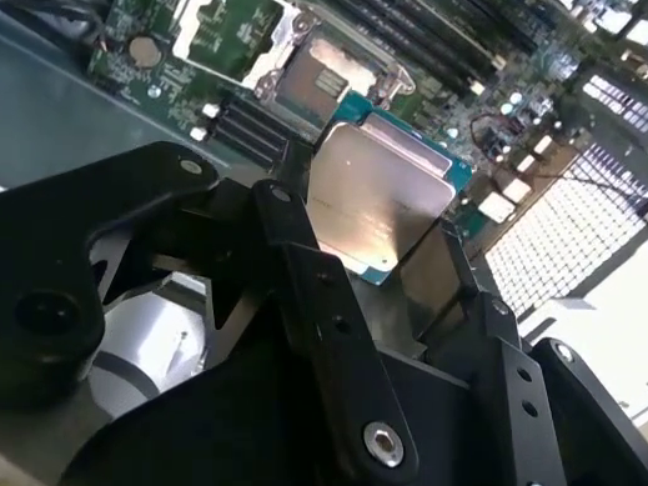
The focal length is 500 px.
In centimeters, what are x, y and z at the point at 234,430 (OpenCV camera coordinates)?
(-1.2, 2.4, 6.6)

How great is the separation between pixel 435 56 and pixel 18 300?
310 mm

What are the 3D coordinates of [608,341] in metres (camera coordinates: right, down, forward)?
(0.297, 0.103, 0.502)

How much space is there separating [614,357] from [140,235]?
1.837 feet

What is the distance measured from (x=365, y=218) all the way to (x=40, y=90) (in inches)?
11.92

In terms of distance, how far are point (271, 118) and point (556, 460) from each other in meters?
0.313

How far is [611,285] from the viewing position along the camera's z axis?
243mm

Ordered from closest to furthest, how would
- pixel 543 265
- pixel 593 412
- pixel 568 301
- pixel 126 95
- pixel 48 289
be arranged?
pixel 48 289
pixel 593 412
pixel 568 301
pixel 543 265
pixel 126 95

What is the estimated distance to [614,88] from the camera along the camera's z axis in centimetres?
29.2

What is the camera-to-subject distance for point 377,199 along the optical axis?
0.450 ft

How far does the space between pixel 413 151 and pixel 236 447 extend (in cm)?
9.2

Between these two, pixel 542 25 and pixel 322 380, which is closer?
pixel 322 380

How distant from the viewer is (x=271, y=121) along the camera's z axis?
35.4cm

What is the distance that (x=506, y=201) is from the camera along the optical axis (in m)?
0.350

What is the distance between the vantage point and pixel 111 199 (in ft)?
0.284

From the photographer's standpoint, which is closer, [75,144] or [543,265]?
[543,265]

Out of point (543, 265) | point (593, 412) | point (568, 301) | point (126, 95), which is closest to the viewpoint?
point (593, 412)

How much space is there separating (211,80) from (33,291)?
0.303 m

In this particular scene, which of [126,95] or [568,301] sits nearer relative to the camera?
[568,301]

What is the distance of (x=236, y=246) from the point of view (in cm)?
10.5

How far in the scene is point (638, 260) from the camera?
233 mm

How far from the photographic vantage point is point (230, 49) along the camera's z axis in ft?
1.078

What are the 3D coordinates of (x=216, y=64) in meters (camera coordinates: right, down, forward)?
(-0.073, -0.122, 0.334)
